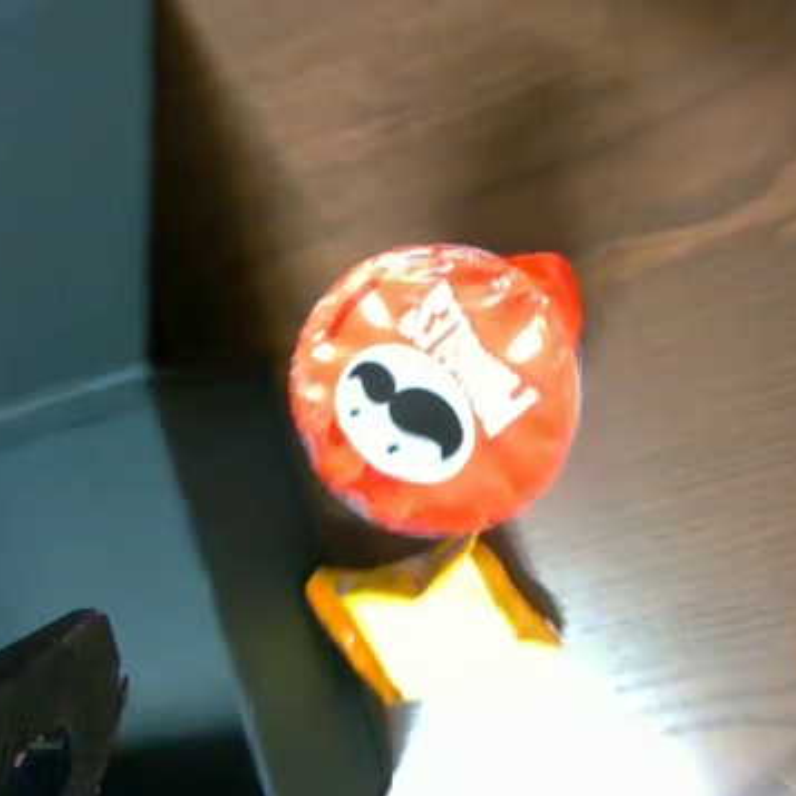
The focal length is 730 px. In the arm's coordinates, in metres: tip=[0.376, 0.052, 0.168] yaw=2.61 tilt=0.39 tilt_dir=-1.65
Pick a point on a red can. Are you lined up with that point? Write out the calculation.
Red can: pixel (435, 391)
Going straight down, the gripper lands at: (518, 513)
Offset right in the image ≈ -0.021 m
Offset up in the image ≈ 0.030 m
Image right, in the arm's axes = (cos(yaw), sin(yaw)) = (cos(2.61), sin(2.61)) = (-0.862, 0.507)
Image up, in the arm's axes = (-sin(yaw), cos(yaw)) = (-0.507, -0.862)
Move = offset right × image right + offset up × image up = -0.021 × (-0.862, 0.507) + 0.030 × (-0.507, -0.862) = (0.003, -0.037) m
Target = tip + move = (0.376, 0.052) + (0.003, -0.037) = (0.379, 0.015) m
Length of the move = √(0.003² + (-0.037)²) = 0.037 m
Lined up (within 0.02 m)? 0.037 ≥ 0.02, so no
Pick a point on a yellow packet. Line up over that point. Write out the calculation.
Yellow packet: pixel (418, 614)
Going straight down, the gripper lands at: (518, 513)
Offset right in the image ≈ -0.043 m
Offset up in the image ≈ -0.057 m
Image right, in the arm's axes = (cos(yaw), sin(yaw)) = (cos(2.61), sin(2.61)) = (-0.862, 0.507)
Image up, in the arm's axes = (-sin(yaw), cos(yaw)) = (-0.507, -0.862)
Move = offset right × image right + offset up × image up = -0.043 × (-0.862, 0.507) + (-0.057) × (-0.507, -0.862) = (0.066, 0.027) m
Target = tip + move = (0.376, 0.052) + (0.066, 0.027) = (0.442, 0.079) m
Length of the move = √(0.066² + 0.027²) = 0.071 m
Lined up before moving (within 0.02 m)? 0.071 ≥ 0.02, so no
